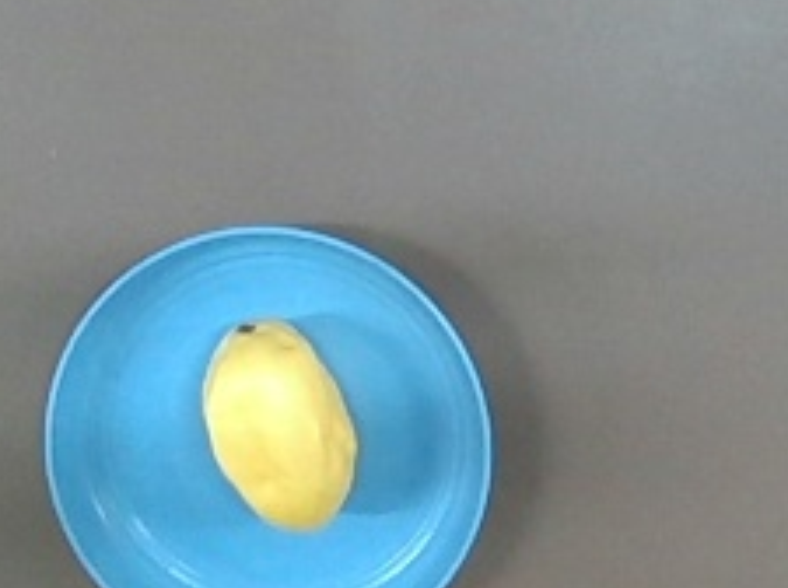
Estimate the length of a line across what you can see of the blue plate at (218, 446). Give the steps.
True size ≈ 19.5 cm
Edges: (47, 446), (492, 446)
Apparent size = 492 − 47 = 445 px
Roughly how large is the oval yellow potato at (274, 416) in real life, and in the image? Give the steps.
True size ≈ 9.0 cm
Edges: (238, 326), (318, 528)
Apparent size = √((318 − 238)² + (528 − 326)²) = 217 px
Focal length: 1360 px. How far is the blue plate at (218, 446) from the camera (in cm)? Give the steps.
Distance = focal length × true size ÷ apparent size = 1360 × 19.5 ÷ 445 = 59.6 cm
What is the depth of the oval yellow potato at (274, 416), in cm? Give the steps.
Distance = focal length × true size ÷ apparent size = 1360 × 9.0 ÷ 217 = 56.4 cm
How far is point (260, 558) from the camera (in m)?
0.609
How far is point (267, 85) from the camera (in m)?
0.600
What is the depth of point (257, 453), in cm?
54.5
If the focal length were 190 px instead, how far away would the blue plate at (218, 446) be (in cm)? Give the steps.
Distance = focal length × true size ÷ apparent size = 190 × 19.5 ÷ 445 = 8.3 cm
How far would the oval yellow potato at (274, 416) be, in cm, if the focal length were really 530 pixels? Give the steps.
Distance = focal length × true size ÷ apparent size = 530 × 9.0 ÷ 217 = 22.0 cm
